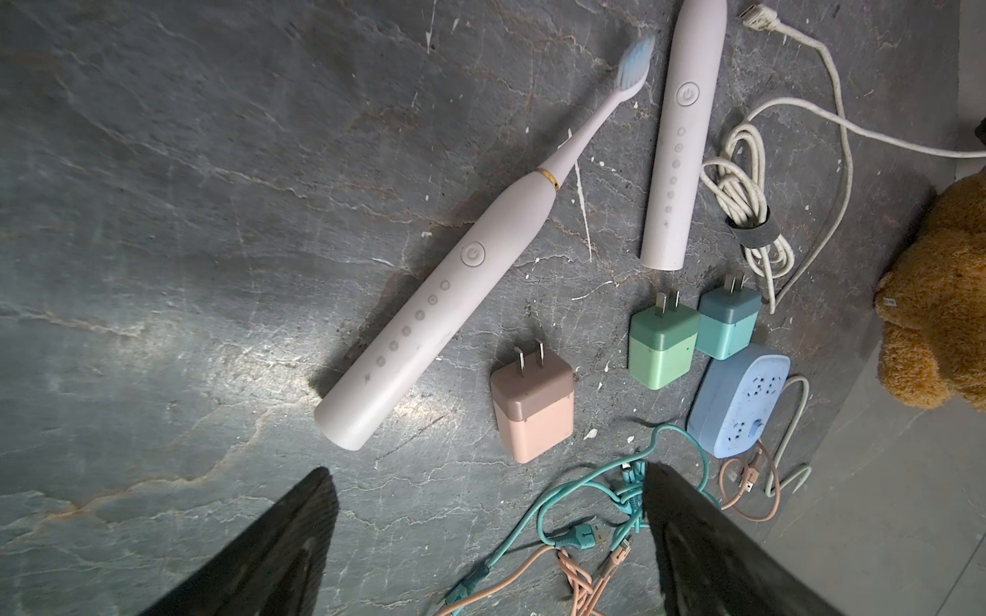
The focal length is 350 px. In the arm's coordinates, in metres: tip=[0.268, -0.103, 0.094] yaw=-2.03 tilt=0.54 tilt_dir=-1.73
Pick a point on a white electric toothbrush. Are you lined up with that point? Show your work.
White electric toothbrush: pixel (354, 407)
Where the gripper would land: (420, 381)
Error right in the image ~ -0.027 m
Error up in the image ~ -0.004 m
Image right, in the arm's axes = (cos(yaw), sin(yaw)) = (cos(-2.03), sin(-2.03)) = (-0.443, -0.896)
Image up, in the arm's axes = (-sin(yaw), cos(yaw)) = (0.896, -0.443)
Move = error right * image right + error up * image up = -0.027 * (-0.443, -0.896) + (-0.004) * (0.896, -0.443) = (0.008, 0.026) m
New position = tip + move = (0.268, -0.103) + (0.008, 0.026) = (0.276, -0.077) m
Distance to move = sqrt(0.008**2 + 0.026**2) = 0.027 m
Lined up (within 0.02 m)? 0.027 >= 0.02, so no
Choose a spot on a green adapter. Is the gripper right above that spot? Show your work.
Green adapter: pixel (662, 326)
Where the gripper would land: (420, 381)
Error right in the image ~ 0.157 m
Error up in the image ~ -0.009 m (measured parallel to the ground, though from here the point appears above the landing spot)
Image right, in the arm's axes = (cos(yaw), sin(yaw)) = (cos(-2.03), sin(-2.03)) = (-0.443, -0.896)
Image up, in the arm's axes = (-sin(yaw), cos(yaw)) = (0.896, -0.443)
Move = error right * image right + error up * image up = 0.157 * (-0.443, -0.896) + (-0.009) * (0.896, -0.443) = (-0.078, -0.137) m
New position = tip + move = (0.268, -0.103) + (-0.078, -0.137) = (0.190, -0.240) m
Distance to move = sqrt((-0.078)**2 + (-0.137)**2) = 0.158 m
Lined up (within 0.02 m)? 0.158 >= 0.02, so no
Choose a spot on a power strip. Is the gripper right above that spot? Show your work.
Power strip: pixel (741, 388)
Where the gripper would land: (420, 381)
Error right in the image ~ 0.267 m
Error up in the image ~ -0.082 m
Image right, in the arm's axes = (cos(yaw), sin(yaw)) = (cos(-2.03), sin(-2.03)) = (-0.443, -0.896)
Image up, in the arm's axes = (-sin(yaw), cos(yaw)) = (0.896, -0.443)
Move = error right * image right + error up * image up = 0.267 * (-0.443, -0.896) + (-0.082) * (0.896, -0.443) = (-0.192, -0.203) m
New position = tip + move = (0.268, -0.103) + (-0.192, -0.203) = (0.076, -0.306) m
Distance to move = sqrt((-0.192)**2 + (-0.203)**2) = 0.279 m
Lined up (within 0.02 m)? 0.279 >= 0.02, so no
